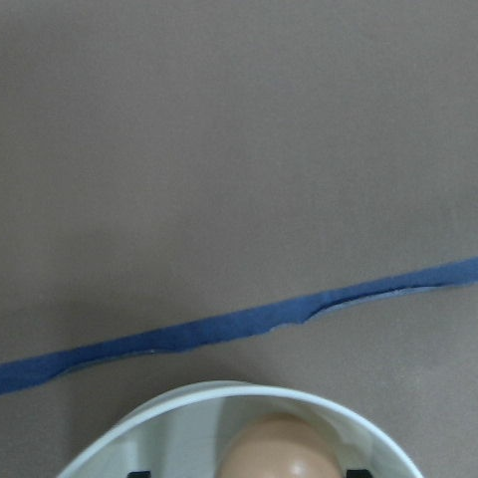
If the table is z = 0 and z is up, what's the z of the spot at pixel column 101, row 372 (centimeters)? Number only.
0.0
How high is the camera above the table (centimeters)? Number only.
16.4
